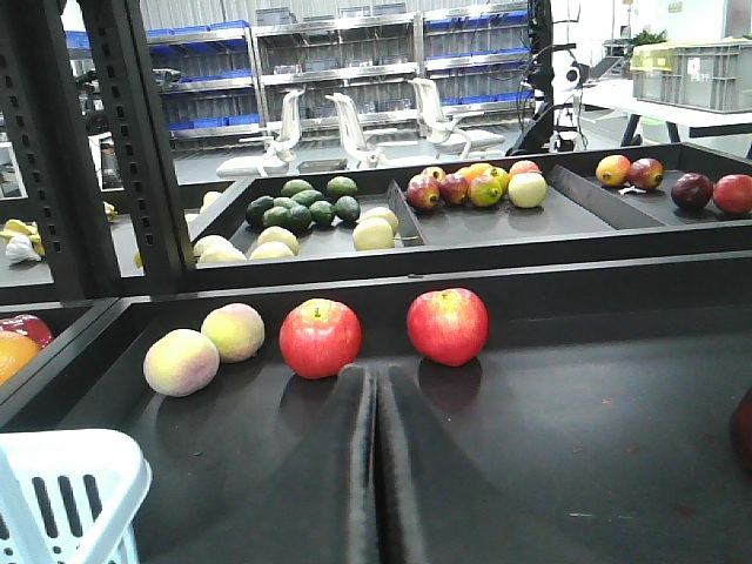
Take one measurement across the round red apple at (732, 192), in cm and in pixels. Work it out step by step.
Physical span ≈ 7.7 cm
Edge pixels: (732, 174), (732, 213)
Span in the image = 213 − 174 = 39 px
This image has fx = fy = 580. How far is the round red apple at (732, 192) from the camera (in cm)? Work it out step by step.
Distance = focal length × physical span ÷ span in the image = 580 × 7.7 ÷ 39 = 114.5 cm
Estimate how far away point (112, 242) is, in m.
0.898
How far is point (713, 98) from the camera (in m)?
2.068
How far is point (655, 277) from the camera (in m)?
0.788
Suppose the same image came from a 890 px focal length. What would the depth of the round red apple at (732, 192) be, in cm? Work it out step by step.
Distance = focal length × physical span ÷ span in the image = 890 × 7.7 ÷ 39 = 175.7 cm
